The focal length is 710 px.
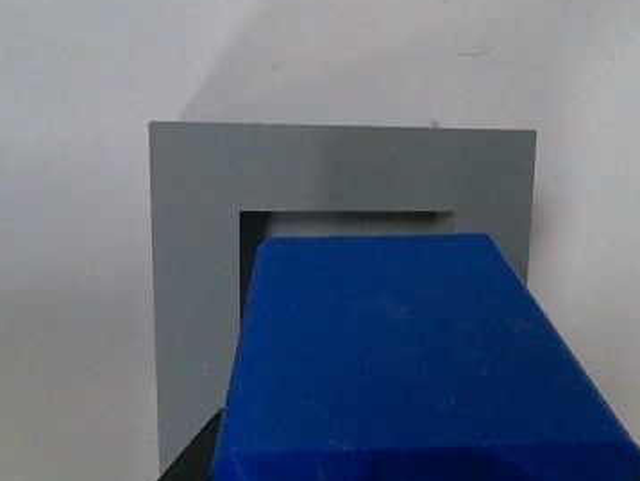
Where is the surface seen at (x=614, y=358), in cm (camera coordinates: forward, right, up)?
(27.2, 11.4, -4.6)

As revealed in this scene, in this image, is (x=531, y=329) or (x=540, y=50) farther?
(x=540, y=50)

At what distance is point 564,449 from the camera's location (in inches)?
2.76

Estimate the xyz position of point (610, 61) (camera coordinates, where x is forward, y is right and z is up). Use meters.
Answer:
(0.259, 0.106, 0.065)

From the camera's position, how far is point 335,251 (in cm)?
12.5

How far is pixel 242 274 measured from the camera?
16.2 centimetres

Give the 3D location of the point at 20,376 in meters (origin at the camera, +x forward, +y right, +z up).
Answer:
(0.237, -0.100, -0.046)

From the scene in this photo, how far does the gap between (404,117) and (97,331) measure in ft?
0.419

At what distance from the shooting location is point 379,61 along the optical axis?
245mm

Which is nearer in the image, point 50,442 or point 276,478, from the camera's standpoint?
point 276,478

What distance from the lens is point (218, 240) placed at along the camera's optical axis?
0.518 feet

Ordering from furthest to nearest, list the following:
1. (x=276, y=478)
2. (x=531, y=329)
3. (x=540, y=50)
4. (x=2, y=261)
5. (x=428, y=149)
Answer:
1. (x=540, y=50)
2. (x=2, y=261)
3. (x=428, y=149)
4. (x=531, y=329)
5. (x=276, y=478)

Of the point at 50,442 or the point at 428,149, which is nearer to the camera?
the point at 428,149

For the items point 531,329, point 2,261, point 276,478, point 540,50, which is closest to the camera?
point 276,478

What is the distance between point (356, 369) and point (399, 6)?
0.619 feet

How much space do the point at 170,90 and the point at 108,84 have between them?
0.065 ft

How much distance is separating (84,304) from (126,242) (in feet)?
0.083

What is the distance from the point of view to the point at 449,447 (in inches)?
2.74

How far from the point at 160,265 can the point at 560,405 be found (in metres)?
0.102

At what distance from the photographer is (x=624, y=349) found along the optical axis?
0.895ft

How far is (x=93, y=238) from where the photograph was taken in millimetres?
236

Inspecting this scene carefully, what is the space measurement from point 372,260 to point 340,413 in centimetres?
4.6

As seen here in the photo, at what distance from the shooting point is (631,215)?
0.267m
